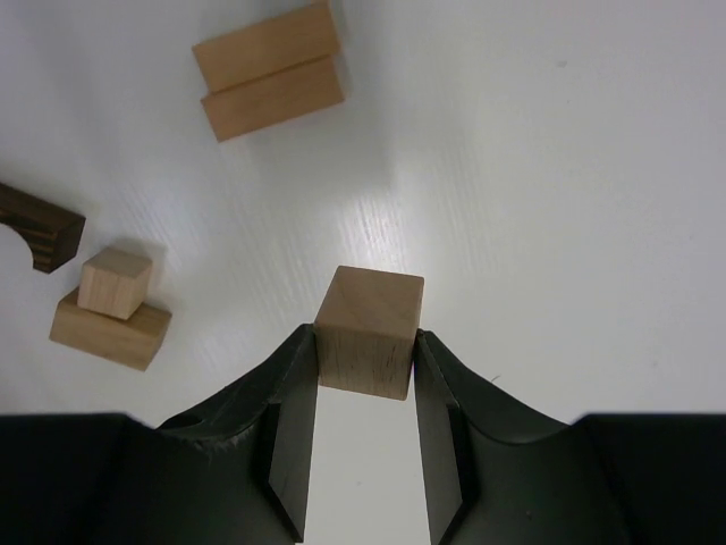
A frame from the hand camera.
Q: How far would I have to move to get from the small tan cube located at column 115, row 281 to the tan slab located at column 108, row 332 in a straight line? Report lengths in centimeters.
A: That's roughly 4 cm.
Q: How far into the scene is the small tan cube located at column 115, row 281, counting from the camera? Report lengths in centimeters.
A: Around 26 cm.
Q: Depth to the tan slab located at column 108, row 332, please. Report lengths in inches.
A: Looks like 11 in.
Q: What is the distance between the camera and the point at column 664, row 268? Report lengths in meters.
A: Approximately 0.32 m.
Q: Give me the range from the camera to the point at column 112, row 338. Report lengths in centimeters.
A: I'd say 28 cm.
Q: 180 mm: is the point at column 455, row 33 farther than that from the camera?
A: Yes.
